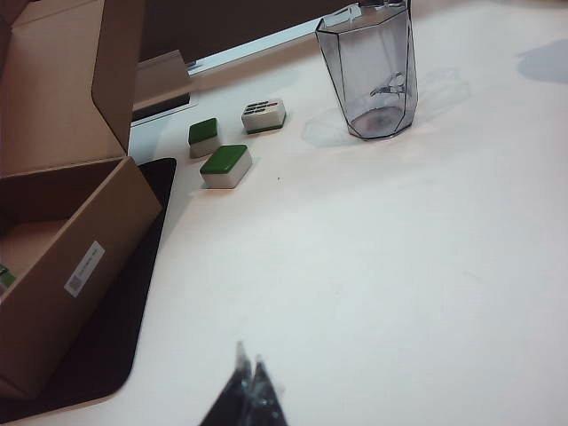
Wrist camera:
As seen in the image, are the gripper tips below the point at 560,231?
yes

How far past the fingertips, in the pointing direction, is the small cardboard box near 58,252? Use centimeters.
14.9 cm

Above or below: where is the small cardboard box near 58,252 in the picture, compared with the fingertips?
above

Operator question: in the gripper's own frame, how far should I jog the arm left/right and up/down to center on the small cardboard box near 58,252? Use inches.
5.8 in left, 3.2 in down

